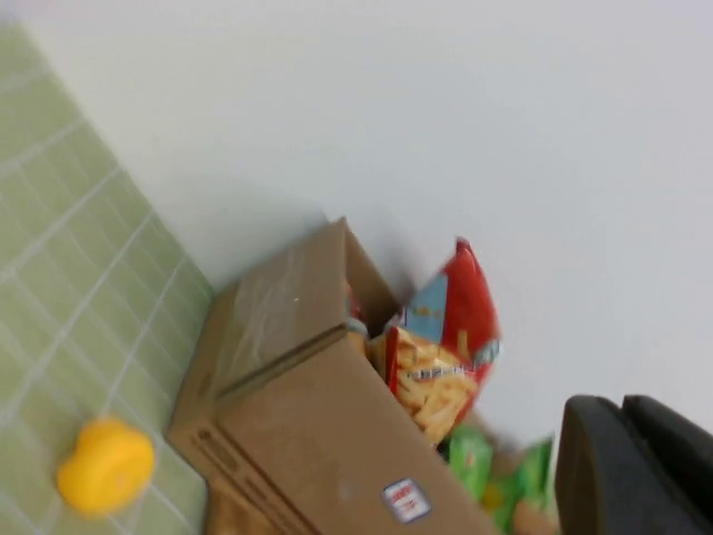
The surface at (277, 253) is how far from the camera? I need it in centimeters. around 61.2 cm
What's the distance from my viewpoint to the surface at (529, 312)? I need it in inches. around 25.0 in
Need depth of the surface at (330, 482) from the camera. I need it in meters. around 0.467 m
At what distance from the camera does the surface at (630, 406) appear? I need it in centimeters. around 10.7 cm
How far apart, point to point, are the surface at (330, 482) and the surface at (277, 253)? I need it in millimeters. around 224 mm
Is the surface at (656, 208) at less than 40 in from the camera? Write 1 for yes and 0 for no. 1
